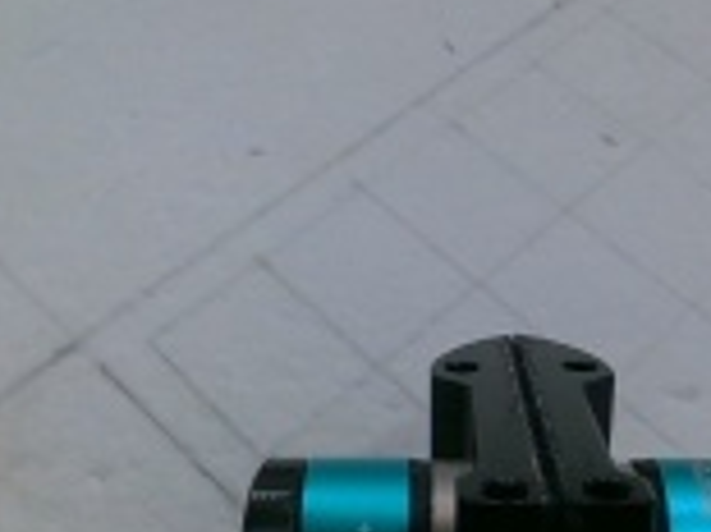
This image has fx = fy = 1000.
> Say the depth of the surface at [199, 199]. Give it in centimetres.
About 15.0 centimetres
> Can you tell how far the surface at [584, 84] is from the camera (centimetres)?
About 16.6 centimetres
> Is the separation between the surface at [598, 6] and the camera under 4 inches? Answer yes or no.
No
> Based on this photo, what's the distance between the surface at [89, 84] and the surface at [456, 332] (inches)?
About 2.9 inches
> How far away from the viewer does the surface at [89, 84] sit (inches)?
About 6.5 inches
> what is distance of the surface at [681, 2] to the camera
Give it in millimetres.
About 179 millimetres
